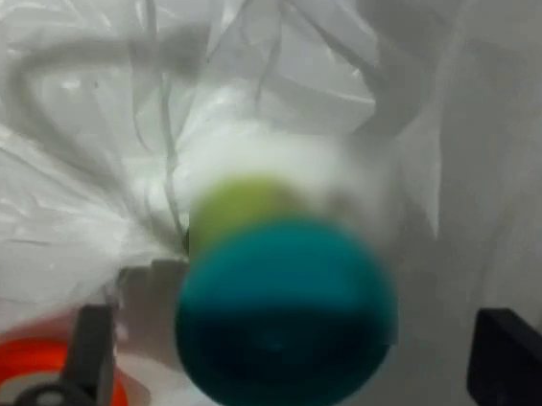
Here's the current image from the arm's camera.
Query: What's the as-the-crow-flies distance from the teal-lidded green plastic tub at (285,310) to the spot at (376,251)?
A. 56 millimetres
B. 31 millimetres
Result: A.
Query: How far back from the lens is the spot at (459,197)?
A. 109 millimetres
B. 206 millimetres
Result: B.
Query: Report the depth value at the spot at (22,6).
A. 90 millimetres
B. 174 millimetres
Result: B.
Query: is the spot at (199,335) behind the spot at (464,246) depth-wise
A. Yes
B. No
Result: B.
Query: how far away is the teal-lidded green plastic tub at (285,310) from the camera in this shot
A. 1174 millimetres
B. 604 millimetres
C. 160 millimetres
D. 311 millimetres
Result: C.
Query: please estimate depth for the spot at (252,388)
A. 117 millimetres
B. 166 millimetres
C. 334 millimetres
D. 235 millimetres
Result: B.
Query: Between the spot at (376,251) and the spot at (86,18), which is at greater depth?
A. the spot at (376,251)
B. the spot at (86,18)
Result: A.
